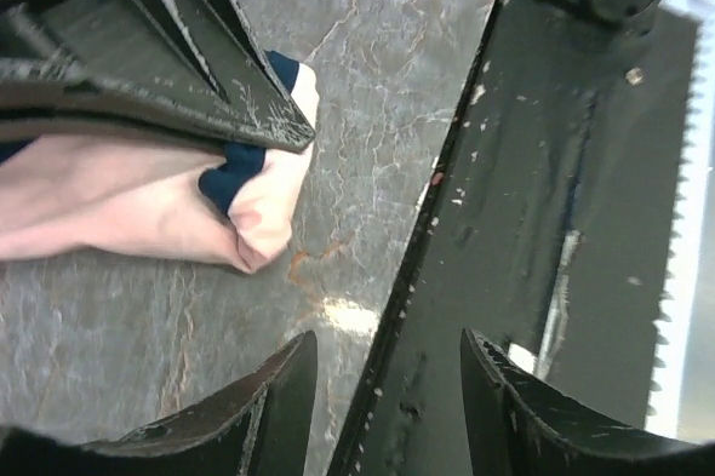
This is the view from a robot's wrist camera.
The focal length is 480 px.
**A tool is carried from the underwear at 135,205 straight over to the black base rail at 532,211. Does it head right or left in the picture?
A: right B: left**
A: right

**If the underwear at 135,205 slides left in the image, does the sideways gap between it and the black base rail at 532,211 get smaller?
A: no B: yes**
A: no

